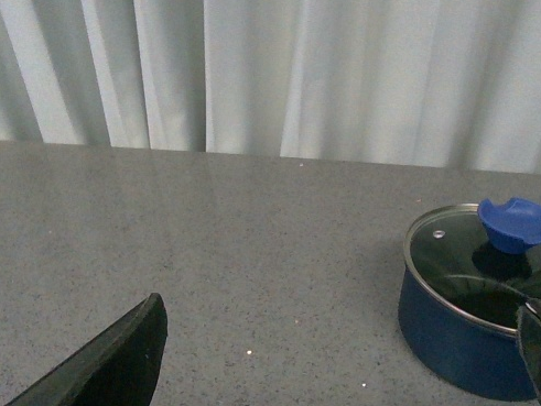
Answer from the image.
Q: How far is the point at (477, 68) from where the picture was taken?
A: 63.8 cm
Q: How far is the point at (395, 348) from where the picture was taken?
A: 38.5 cm
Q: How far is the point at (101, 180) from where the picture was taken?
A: 68.9 cm
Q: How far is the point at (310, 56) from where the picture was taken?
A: 64.7 cm
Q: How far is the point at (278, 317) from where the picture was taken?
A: 42.2 cm
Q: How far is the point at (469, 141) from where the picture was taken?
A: 69.7 cm
